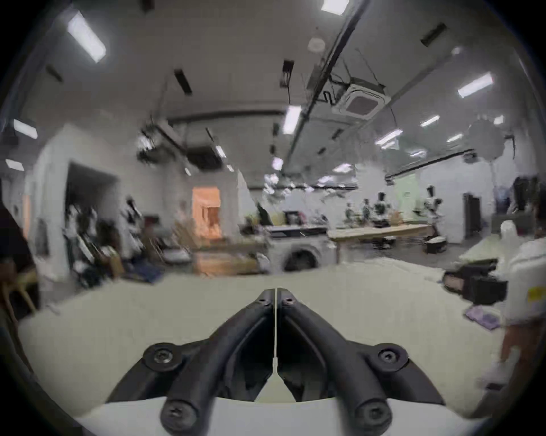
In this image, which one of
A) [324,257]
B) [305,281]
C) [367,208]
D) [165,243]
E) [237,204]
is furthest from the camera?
[237,204]

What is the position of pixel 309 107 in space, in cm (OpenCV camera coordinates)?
(90.5, -275.3, 333.3)

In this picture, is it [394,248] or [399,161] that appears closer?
[394,248]

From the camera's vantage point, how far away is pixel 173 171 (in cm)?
529.1

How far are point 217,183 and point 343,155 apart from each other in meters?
6.056

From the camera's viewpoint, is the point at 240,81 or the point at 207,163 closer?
the point at 240,81

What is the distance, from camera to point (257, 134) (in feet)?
22.728

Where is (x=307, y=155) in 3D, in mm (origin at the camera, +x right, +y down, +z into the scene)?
(1968, -3596, 8631)

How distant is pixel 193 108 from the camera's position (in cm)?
392.0

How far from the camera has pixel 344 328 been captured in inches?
15.33

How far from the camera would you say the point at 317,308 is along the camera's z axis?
534 mm

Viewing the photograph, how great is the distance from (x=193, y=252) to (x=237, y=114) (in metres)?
3.680

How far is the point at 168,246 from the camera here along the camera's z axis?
10.873 ft

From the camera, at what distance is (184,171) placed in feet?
19.120

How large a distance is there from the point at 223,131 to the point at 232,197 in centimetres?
313.8

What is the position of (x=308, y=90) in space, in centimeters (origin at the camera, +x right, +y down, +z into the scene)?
(107.9, -397.0, 391.0)

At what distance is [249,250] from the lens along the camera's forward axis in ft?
5.213

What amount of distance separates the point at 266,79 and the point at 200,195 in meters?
4.994

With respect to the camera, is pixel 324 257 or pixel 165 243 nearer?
pixel 324 257

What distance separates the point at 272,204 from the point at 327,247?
22.300 feet

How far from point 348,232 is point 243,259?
1.363 metres

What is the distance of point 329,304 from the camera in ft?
1.841

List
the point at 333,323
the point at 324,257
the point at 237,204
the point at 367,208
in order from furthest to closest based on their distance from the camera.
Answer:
the point at 237,204, the point at 367,208, the point at 324,257, the point at 333,323
